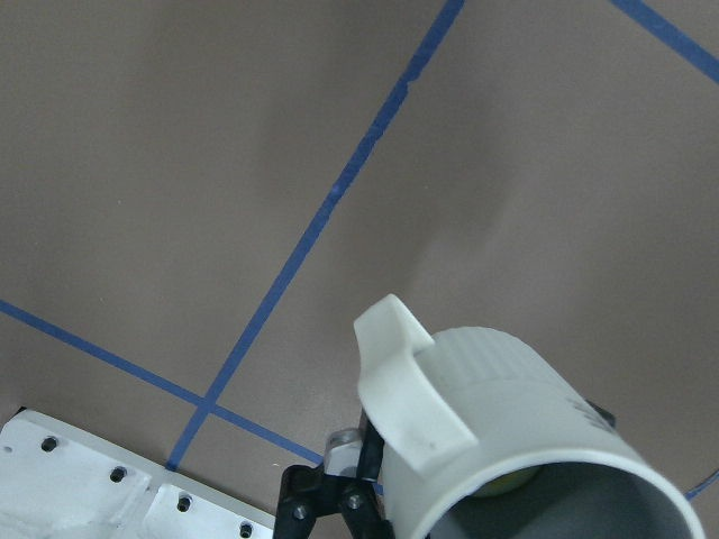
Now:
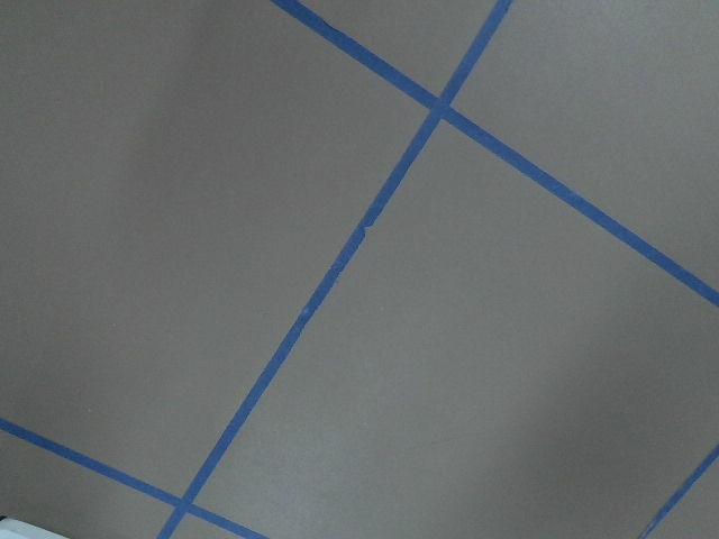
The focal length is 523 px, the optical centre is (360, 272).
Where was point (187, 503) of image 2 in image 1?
[209, 403]
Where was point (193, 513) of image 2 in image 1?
[217, 414]
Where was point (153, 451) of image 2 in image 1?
[171, 346]
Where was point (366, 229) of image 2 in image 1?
[409, 85]
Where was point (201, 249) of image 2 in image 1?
[212, 111]
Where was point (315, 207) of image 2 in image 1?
[346, 55]
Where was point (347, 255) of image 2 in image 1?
[385, 119]
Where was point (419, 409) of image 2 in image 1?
[468, 310]
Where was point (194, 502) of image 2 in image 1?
[218, 402]
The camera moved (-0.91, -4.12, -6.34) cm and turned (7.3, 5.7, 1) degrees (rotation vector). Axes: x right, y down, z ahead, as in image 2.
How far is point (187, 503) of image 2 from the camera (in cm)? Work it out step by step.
In image 1: (209, 403)
Lens distortion: small
With the camera's turn undone = (209, 403) rotated by (-7.3, -5.7, -1) degrees = (146, 486)
Parallax in x = 146 - 187 = -41 px
Pixels from centre = 146 - 360 = -214 px
Depth = (focal length * move right - pixels from centre * move ahead) / parallax = (523 * (-0.91) - (-214) * (-6.34)) / (-41) = (-475.93 - 1356.76) / (-41) = -1832.69 / (-41) = 44.7 cm
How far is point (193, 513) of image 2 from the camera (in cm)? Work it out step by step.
In image 1: (217, 414)
Lens distortion: small
With the camera's turn undone = (217, 414) rotated by (-7.3, -5.7, -1) degrees = (155, 498)
Parallax in x = 155 - 193 = -38 px
Pixels from centre = 155 - 360 = -205 px
Depth = (focal length * move right - pixels from centre * move ahead) / parallax = (523 * (-0.91) - (-205) * (-6.34)) / (-38) = (-475.93 - 1299.7) / (-38) = -1775.63 / (-38) = 46.7 cm
